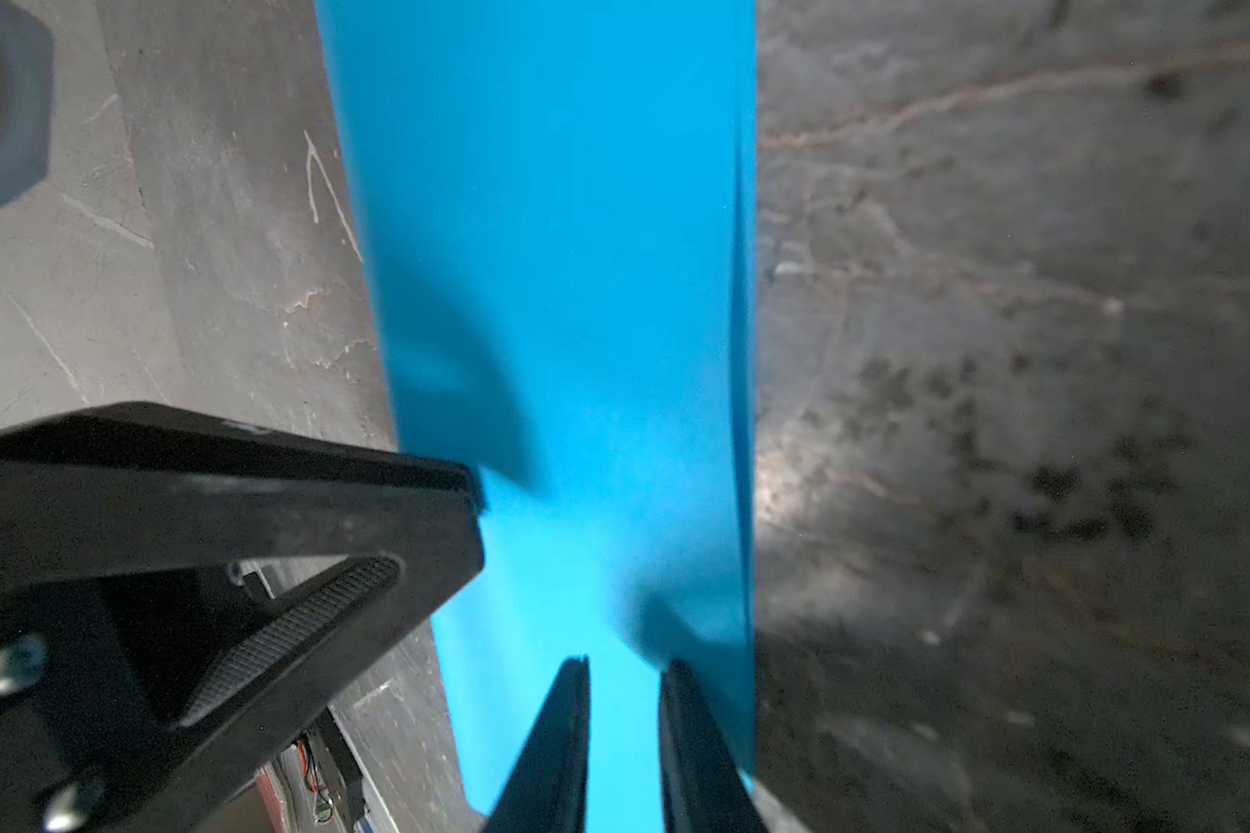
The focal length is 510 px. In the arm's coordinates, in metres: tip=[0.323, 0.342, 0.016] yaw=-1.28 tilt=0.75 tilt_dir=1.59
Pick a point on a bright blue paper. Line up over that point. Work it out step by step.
Bright blue paper: at (539, 72)
Where the gripper would land: (642, 664)
Error right in the image: about -0.019 m
Error up in the image: about 0.097 m
Image right, in the arm's axes = (cos(yaw), sin(yaw)) = (cos(-1.28), sin(-1.28)) = (0.287, -0.958)
Image up, in the arm's axes = (-sin(yaw), cos(yaw)) = (0.958, 0.287)
Move = error right * image right + error up * image up = -0.019 * (0.287, -0.958) + 0.097 * (0.958, 0.287) = (0.087, 0.046) m
New position = tip + move = (0.323, 0.342) + (0.087, 0.046) = (0.410, 0.388) m
Length of the move = sqrt(0.087^2 + 0.046^2) = 0.098 m
Lined up already (within 0.02 m)? 0.098 >= 0.02, so no
